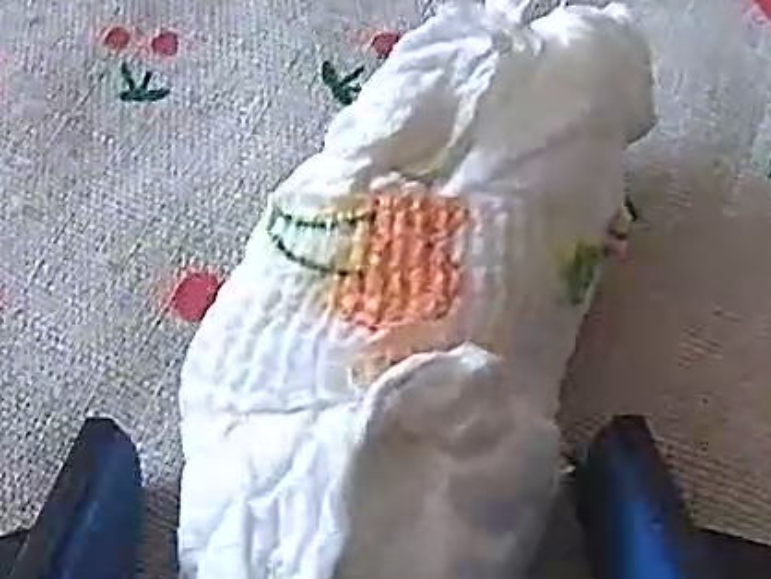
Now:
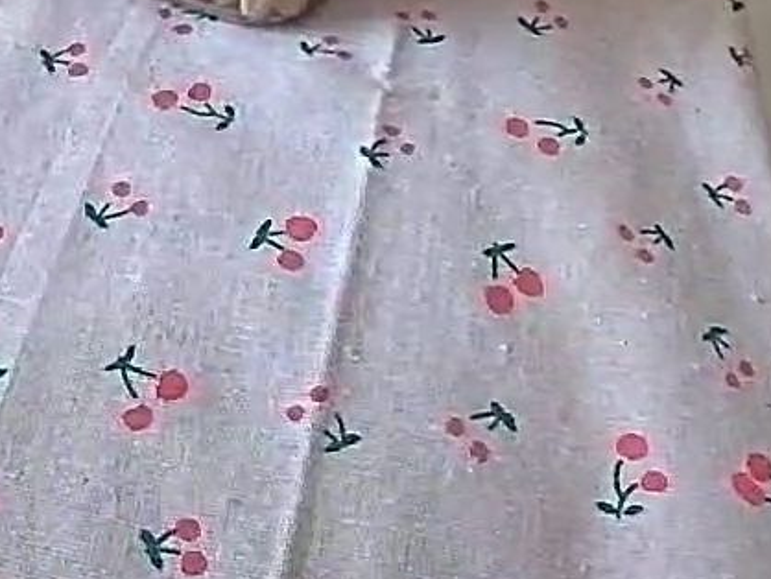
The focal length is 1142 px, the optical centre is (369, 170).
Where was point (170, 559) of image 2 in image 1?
out of view
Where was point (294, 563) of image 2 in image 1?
out of view
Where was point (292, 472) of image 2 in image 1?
out of view
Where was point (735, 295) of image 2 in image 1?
out of view
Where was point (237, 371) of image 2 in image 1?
out of view
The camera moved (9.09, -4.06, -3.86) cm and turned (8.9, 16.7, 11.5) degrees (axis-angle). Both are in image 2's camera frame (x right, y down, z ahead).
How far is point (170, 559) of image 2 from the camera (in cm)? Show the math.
In image 1: out of view, so can't triangulate
Estimated depth ≈ 18.8 cm
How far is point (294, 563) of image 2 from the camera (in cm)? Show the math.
In image 1: out of view, so can't triangulate
Estimated depth ≈ 18.9 cm
